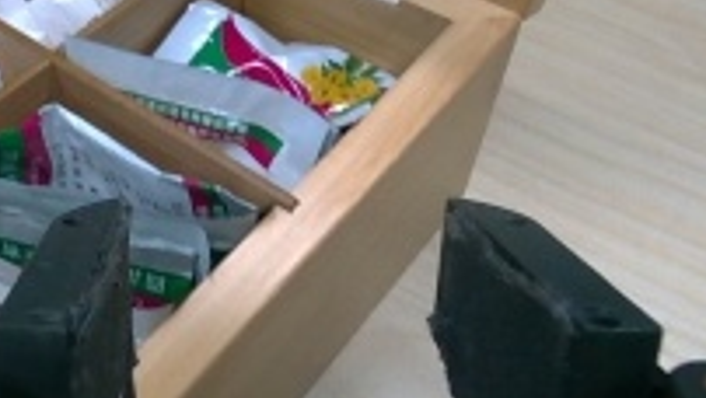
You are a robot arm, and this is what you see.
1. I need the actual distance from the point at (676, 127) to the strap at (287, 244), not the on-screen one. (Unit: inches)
Not found
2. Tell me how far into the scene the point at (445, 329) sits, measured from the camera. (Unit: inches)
3.6
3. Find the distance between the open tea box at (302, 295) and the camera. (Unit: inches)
6.2
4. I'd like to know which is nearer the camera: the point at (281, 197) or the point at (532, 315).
point at (532, 315)
